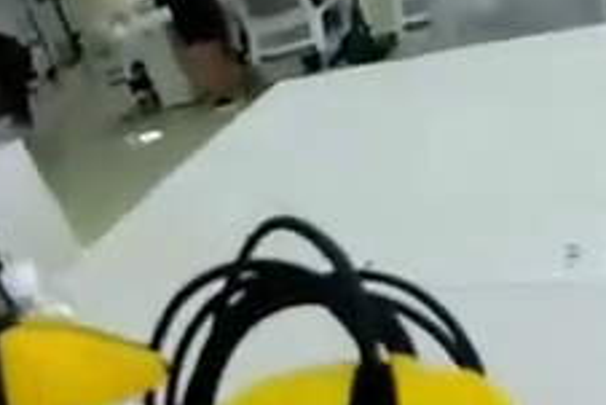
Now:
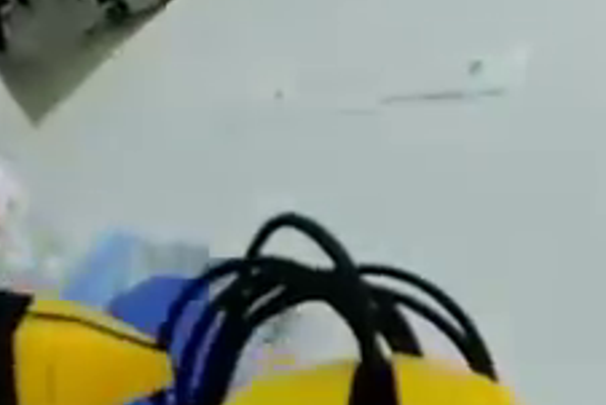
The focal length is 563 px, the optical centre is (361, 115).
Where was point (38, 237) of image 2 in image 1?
hidden
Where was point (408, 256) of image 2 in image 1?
out of view
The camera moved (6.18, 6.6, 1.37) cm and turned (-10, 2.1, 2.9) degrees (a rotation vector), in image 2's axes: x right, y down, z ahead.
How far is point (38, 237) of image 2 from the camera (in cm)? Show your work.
Match in image 1: hidden, so can't triangulate
Depth ≈ 44.8 cm
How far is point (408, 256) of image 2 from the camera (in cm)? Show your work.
Match in image 1: out of view, so can't triangulate
Depth ≈ 32.6 cm
